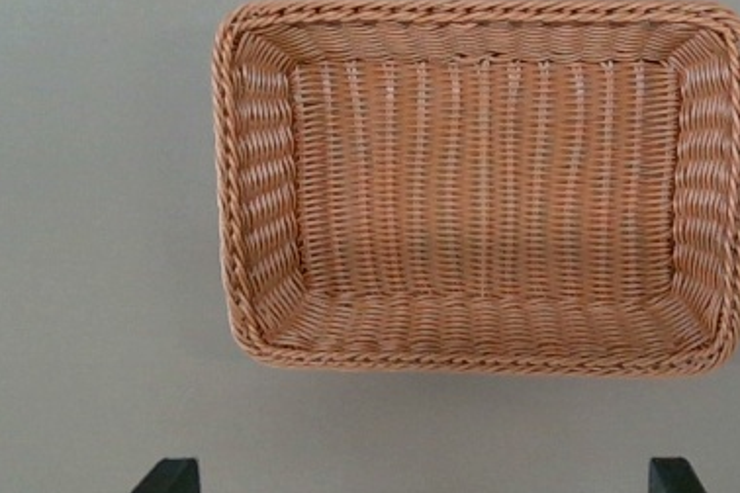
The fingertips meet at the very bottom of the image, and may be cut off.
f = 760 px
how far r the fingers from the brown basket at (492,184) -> 39.1 centimeters.
